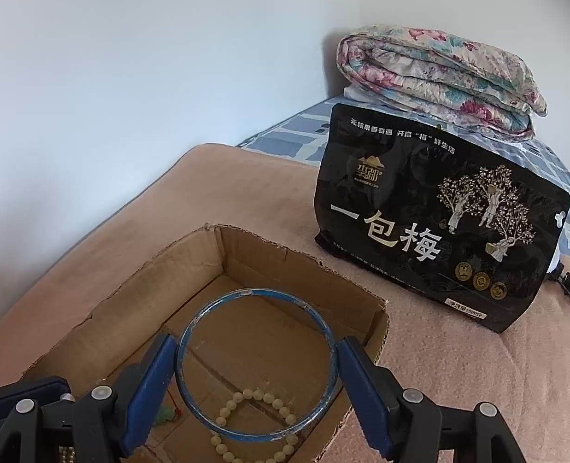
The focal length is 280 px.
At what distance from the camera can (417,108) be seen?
2.679 ft

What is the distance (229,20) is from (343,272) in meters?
0.521

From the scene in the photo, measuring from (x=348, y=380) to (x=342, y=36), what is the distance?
1.196 m

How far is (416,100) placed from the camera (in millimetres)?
805

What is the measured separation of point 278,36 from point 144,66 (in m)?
0.404

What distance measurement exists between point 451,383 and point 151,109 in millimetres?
513

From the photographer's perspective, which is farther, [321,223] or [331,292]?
[321,223]

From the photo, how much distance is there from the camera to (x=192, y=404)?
96mm

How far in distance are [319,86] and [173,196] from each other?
2.342 ft

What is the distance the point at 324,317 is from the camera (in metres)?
0.213

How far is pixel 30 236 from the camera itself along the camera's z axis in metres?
0.262

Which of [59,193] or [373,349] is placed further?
[59,193]

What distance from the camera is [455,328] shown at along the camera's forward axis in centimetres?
22.2

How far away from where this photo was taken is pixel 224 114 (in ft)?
1.775

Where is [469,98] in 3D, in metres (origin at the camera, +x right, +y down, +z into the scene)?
(0.612, -0.447, 0.713)

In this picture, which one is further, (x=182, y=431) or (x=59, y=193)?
(x=59, y=193)

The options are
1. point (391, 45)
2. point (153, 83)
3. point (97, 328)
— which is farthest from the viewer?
point (391, 45)

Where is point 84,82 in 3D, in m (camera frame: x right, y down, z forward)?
(-0.255, -0.209, 0.269)

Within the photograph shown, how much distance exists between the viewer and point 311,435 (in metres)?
0.148

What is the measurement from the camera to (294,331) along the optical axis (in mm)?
221

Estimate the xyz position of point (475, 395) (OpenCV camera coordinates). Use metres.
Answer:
(0.165, 0.128, 0.168)

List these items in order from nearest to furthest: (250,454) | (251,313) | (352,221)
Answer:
(250,454), (251,313), (352,221)

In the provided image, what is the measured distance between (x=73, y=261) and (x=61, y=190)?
0.328 ft
